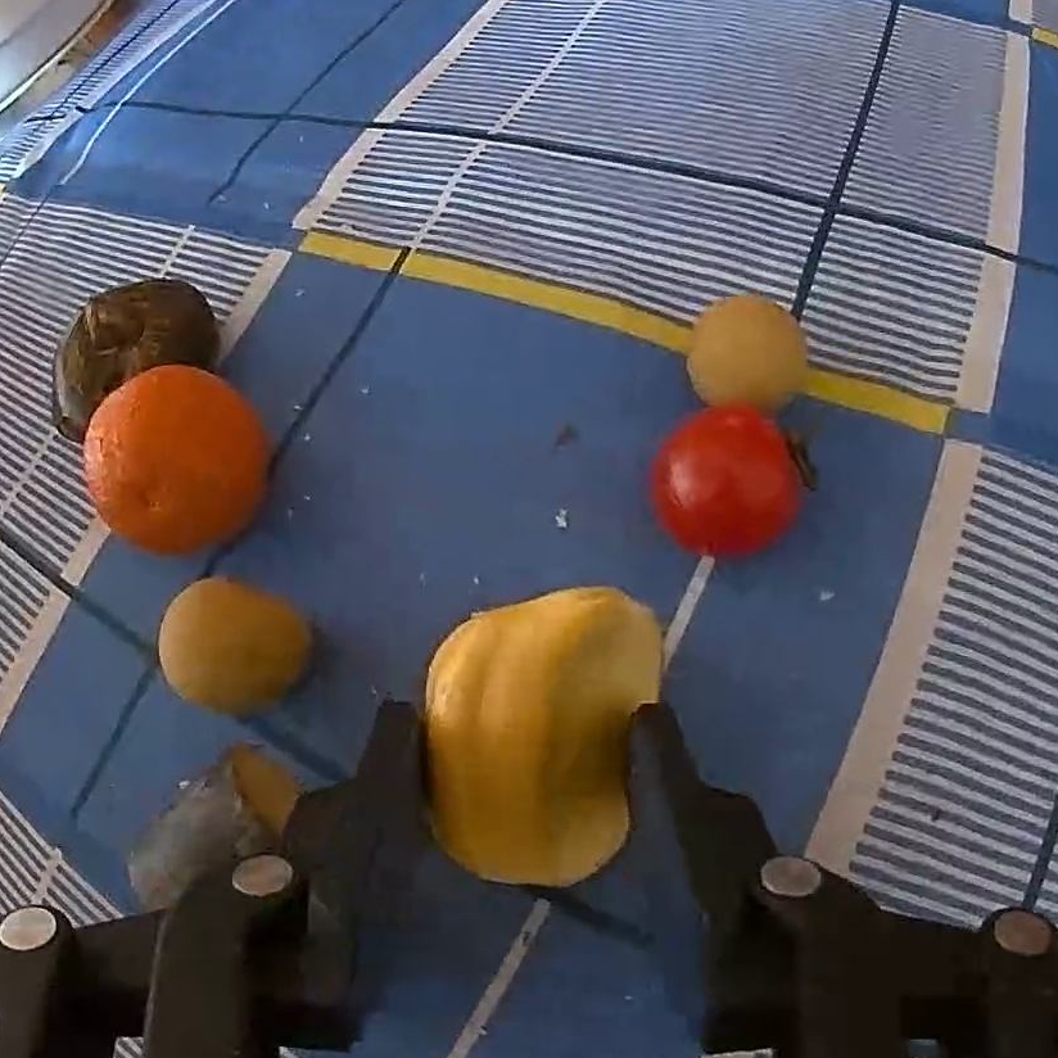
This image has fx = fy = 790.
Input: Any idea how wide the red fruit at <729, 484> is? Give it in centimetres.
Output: 2.6
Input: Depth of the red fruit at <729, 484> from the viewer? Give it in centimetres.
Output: 12.7
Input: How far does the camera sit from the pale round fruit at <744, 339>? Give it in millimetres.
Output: 138
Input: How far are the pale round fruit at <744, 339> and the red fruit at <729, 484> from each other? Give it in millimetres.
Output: 30
